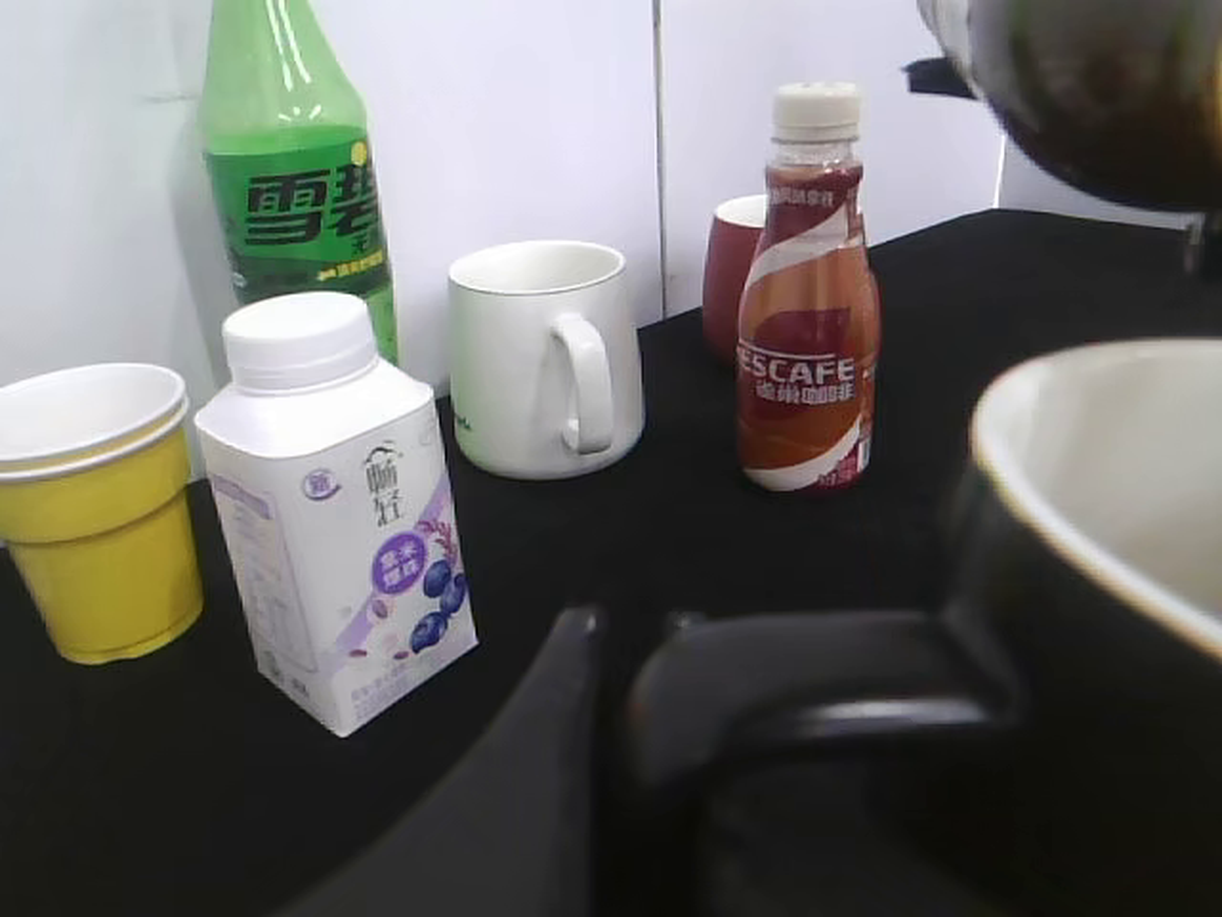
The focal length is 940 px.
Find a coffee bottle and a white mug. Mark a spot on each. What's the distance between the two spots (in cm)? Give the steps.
Coffee bottle: at (808, 287), depth ≈ 34.9 cm
White mug: at (545, 354), depth ≈ 38.4 cm
Gap across the image ≈ 10.3 cm
Depth gap = 38.4 − 34.9 = 3.5 cm
Distance = √(gap across the image² + depth gap²) = √(10.3² + 3.5²) = 10.9 cm
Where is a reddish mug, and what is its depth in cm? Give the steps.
Pixel: (732, 268)
Opposite edges: (712, 347), (742, 197)
Size in pixels = √((742 − 712)² + (347 − 197)²) = 153 px
Real size ≈ 8.4 cm
Depth = focal length × real size / size in pixels = 940 × 8.4 / 153 = 51.6 cm
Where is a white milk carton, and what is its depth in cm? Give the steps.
Pixel: (344, 507)
Opposite edges: (284, 297), (390, 705)
Size in pixels = √((390 − 284)² + (705 − 297)²) = 422 px
Real size ≈ 12.3 cm
Depth = focal length × real size / size in pixels = 940 × 12.3 / 422 = 27.4 cm
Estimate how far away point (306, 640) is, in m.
0.260
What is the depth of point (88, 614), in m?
0.299
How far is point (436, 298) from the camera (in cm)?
48.3
